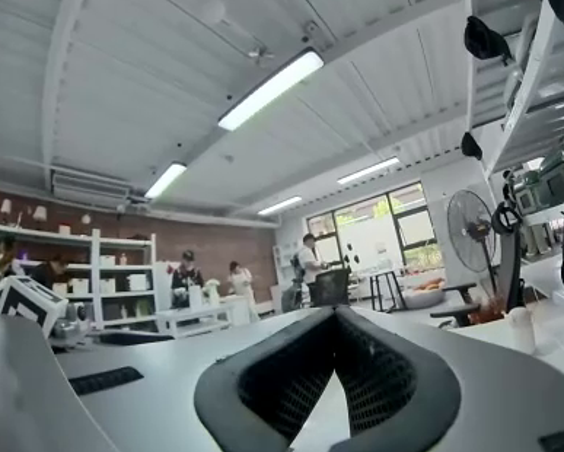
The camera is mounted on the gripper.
> whether the point at (433, 78) is farther from the viewer than the point at (461, 45)
Yes.
> How far does the camera sit from the point at (268, 164) (m)? Tell me briefly.
Around 3.8m.
> Depth ordering question: the point at (244, 244) in front of the point at (455, 50) relative to the camera?
No.
> I'd like the distance from the camera to the point at (347, 147). Answer in m. Answer in a sentence.
The point at (347, 147) sits about 3.5m away.
> Find the distance between the point at (436, 296) and the camera. Answer in m. Answer in a sentence.
It's about 2.9m away.
> Distance from the point at (455, 50) to the point at (433, 78) (m)? Tell me briefly.
Estimated: 0.5m.
> Measure how far the point at (461, 45) and the point at (268, 164) are from each other. Answer in m. Tell me briefly.
roughly 3.3m
